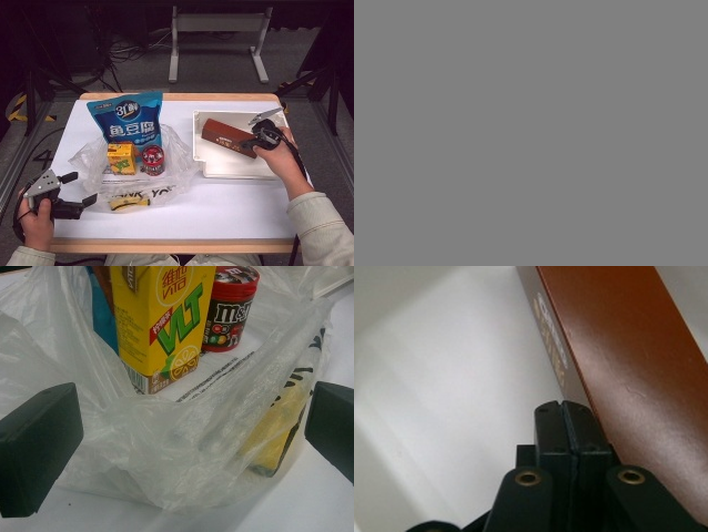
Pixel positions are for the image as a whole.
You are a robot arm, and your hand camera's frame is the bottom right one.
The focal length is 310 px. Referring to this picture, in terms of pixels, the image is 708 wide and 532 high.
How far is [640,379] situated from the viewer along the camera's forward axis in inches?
4.55

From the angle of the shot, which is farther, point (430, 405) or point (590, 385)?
point (430, 405)

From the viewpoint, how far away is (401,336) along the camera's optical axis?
0.19 meters

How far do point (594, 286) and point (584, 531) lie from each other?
97 millimetres

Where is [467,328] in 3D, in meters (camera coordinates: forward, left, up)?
(0.192, 0.039, 0.043)

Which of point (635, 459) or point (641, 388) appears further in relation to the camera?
point (641, 388)

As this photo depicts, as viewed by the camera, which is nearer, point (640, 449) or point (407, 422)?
point (640, 449)

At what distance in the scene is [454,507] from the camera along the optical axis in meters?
0.16

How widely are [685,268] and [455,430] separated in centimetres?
14.8

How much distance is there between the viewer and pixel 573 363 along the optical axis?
121mm

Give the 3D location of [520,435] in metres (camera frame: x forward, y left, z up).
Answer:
(0.169, 0.006, -0.020)

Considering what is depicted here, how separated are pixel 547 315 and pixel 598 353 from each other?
3.8cm

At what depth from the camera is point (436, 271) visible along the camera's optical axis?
19.4 cm

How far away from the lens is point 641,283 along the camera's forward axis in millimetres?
129

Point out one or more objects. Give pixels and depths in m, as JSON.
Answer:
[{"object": "long brown box", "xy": [652, 376], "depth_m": 0.115}]

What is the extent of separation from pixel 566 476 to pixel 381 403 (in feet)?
0.46

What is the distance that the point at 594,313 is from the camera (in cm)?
12.6

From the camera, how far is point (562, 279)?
0.437ft
